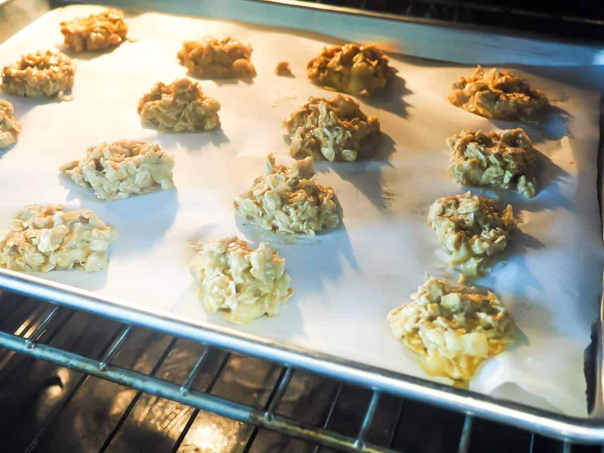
<question>Please check if the pale cookie dough located at x=452, y=328's width goes beyond 8.3 centimetres.
A. Yes B. No</question>
<answer>B</answer>
